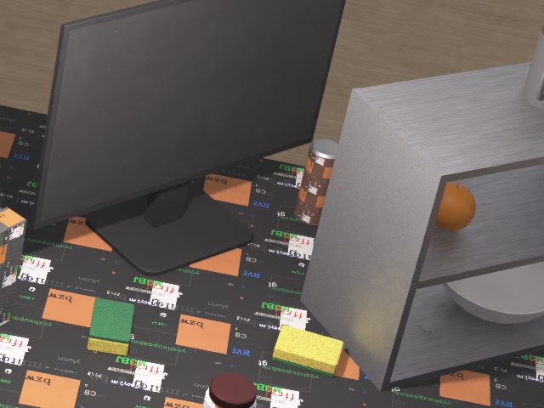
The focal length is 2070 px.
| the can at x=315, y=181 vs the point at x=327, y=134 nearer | the can at x=315, y=181 |
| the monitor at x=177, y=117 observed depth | 9.9 ft |
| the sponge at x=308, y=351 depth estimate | 9.6 ft |
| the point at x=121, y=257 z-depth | 10.1 ft |
